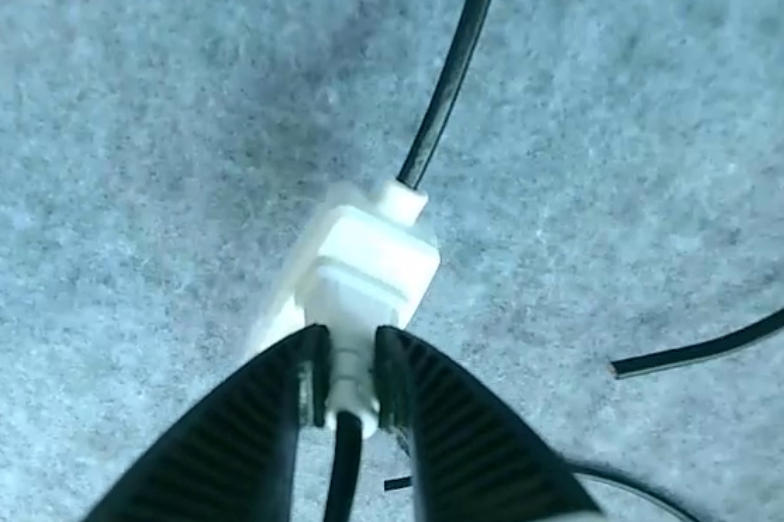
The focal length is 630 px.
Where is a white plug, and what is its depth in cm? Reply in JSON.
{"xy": [362, 266], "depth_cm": 14.8}
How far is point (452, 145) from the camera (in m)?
0.17
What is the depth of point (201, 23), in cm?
15.9
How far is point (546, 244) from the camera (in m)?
0.18
